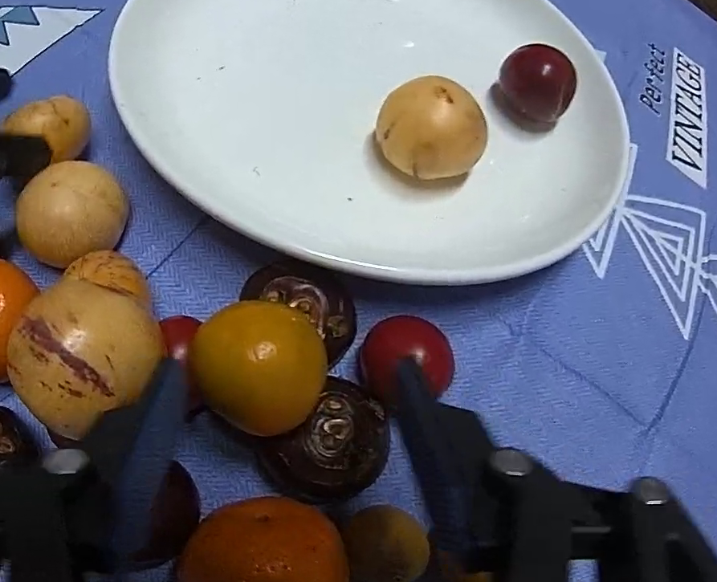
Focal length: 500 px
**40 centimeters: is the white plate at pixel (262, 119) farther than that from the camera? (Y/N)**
N

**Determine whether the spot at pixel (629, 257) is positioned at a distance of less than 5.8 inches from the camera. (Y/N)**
N

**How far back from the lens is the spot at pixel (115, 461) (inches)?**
Approx. 2.9 inches

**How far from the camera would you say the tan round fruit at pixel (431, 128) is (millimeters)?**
Approx. 180 millimeters

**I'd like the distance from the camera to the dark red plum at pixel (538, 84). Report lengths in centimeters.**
Approx. 20.7 centimeters

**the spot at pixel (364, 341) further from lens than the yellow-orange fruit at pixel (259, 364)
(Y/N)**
Y

